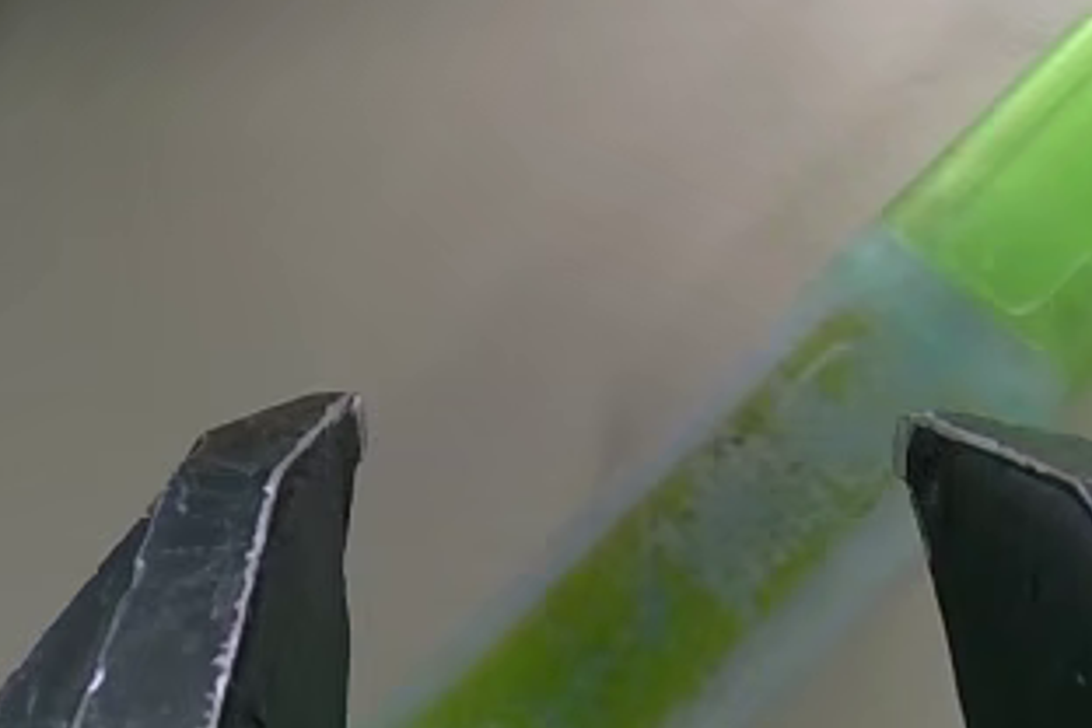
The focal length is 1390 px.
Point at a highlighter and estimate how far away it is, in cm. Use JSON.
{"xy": [824, 484], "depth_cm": 12.5}
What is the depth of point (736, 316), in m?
0.14
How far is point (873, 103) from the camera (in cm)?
14.9
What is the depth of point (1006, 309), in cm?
12.6
